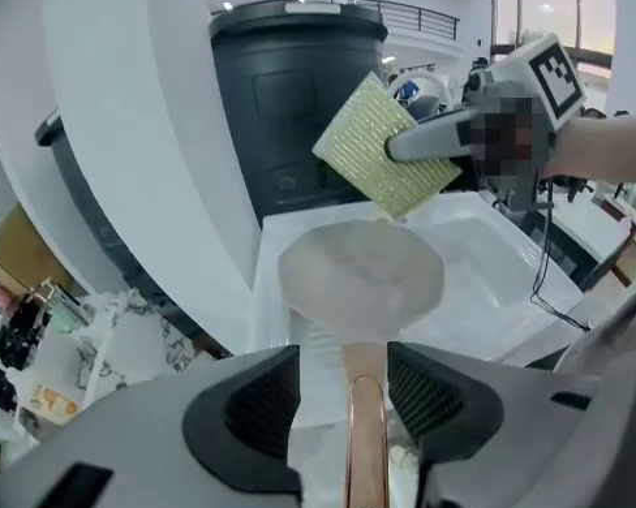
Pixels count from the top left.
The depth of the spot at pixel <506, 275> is 34.5 cm.
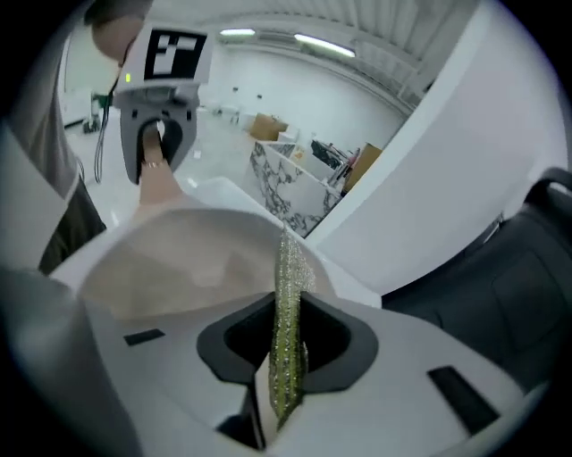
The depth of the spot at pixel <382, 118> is 229.9 cm.
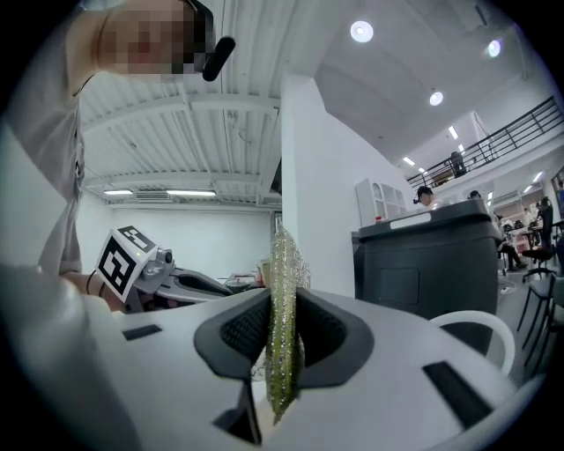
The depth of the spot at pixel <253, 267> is 383.5 cm.
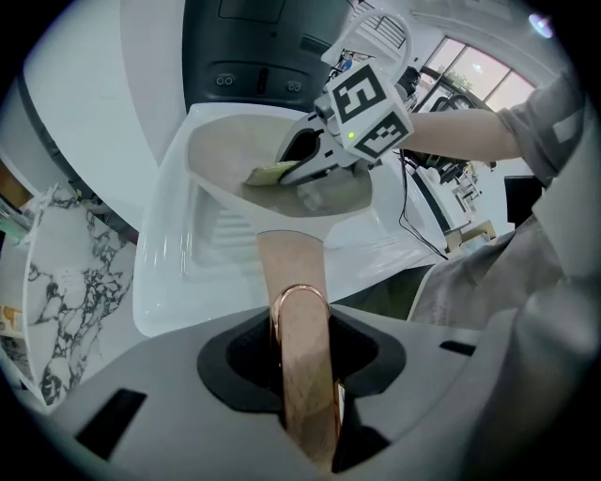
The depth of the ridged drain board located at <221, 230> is 18.6 cm.
